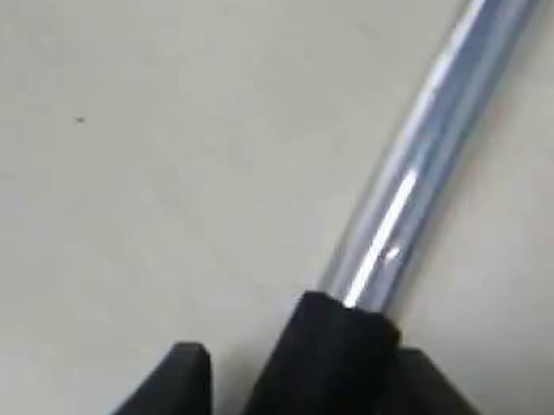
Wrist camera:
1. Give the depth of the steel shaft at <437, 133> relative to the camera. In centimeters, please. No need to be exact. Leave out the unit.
13
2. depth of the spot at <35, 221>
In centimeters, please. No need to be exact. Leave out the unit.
14
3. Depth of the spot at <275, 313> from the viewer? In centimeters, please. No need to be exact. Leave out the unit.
13
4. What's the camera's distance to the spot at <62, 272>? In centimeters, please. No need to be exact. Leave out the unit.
14
